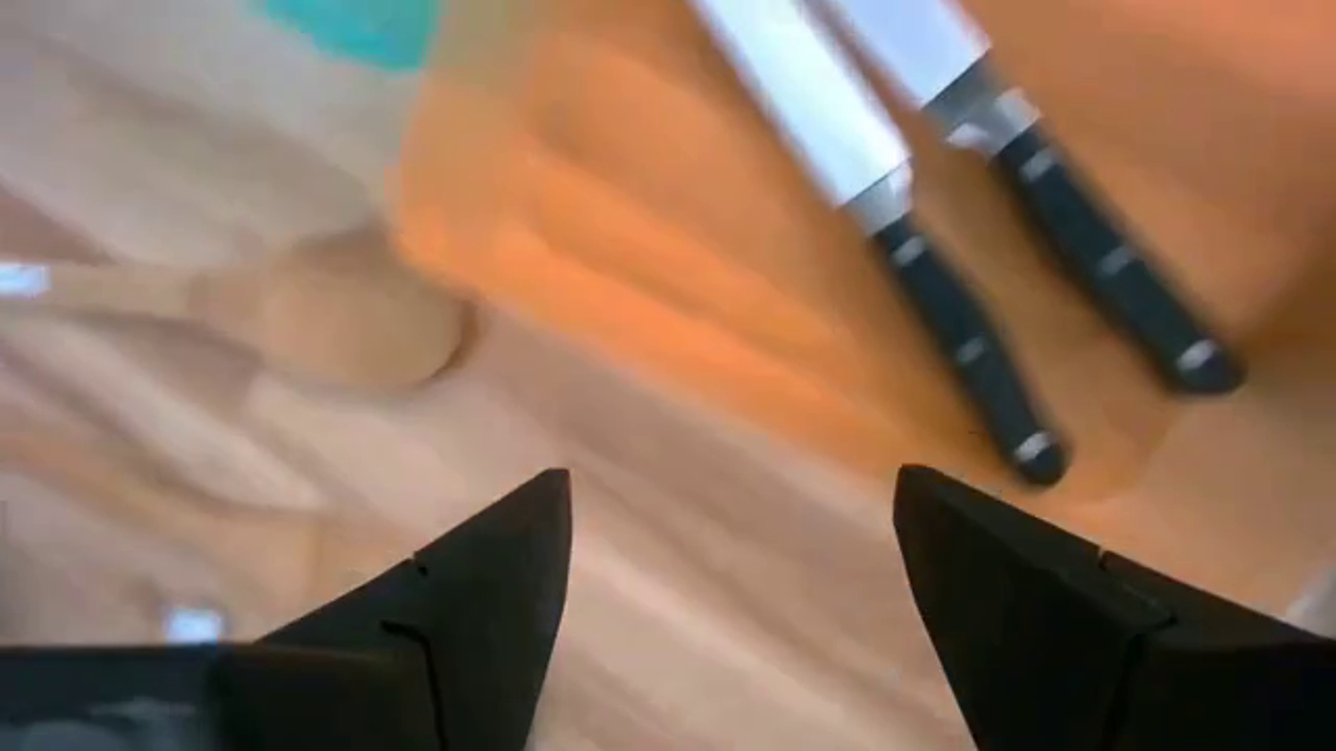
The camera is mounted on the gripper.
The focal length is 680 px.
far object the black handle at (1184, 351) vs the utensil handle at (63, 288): the utensil handle
